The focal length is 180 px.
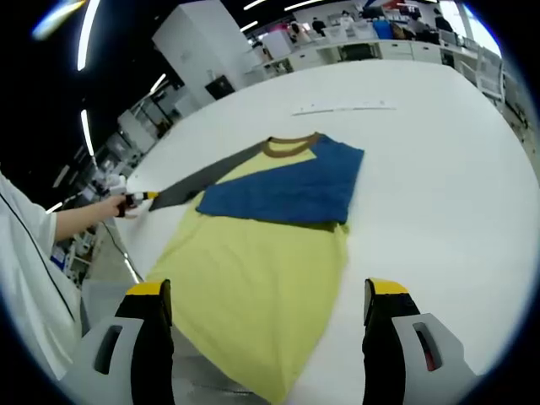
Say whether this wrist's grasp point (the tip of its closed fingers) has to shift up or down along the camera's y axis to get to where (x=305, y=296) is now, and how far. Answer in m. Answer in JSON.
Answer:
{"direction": "down", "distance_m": 0.052}

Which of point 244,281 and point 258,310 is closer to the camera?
point 258,310

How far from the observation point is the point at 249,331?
18.0cm

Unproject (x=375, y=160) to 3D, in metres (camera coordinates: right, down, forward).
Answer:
(0.177, -0.069, 0.250)

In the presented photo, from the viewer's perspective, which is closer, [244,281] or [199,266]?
[244,281]

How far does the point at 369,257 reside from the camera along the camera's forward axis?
0.175 meters

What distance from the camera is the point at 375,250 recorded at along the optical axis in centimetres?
17.6

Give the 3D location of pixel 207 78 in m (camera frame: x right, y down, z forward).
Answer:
(-1.009, -2.128, 2.415)

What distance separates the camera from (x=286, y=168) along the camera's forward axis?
13.01 inches

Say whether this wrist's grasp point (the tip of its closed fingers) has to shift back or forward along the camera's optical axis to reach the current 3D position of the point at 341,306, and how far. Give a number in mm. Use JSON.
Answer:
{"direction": "forward", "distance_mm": 30}

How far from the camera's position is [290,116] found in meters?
0.472

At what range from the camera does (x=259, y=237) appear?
0.868 feet

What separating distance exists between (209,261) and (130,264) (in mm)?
358

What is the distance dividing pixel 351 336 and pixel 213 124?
90.9 centimetres

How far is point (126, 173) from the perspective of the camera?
14.146ft

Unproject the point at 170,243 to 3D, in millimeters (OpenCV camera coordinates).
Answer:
(-225, 94, 366)

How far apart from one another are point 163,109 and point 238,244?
20.585 ft

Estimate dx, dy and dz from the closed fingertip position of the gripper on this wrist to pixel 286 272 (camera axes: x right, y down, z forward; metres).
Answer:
(0.013, 0.032, 0.083)

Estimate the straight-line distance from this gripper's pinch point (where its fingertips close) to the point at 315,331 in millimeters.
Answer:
94

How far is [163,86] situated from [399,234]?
6155 millimetres

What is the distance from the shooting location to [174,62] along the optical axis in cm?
220.9

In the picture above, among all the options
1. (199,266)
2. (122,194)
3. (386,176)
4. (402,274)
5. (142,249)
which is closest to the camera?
(402,274)

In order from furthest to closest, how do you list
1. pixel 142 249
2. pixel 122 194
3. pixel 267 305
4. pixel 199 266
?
pixel 122 194
pixel 142 249
pixel 199 266
pixel 267 305

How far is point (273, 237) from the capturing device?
253mm

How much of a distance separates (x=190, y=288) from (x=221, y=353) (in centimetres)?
12.9

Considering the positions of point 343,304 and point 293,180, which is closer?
point 343,304

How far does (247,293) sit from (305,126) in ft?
1.234
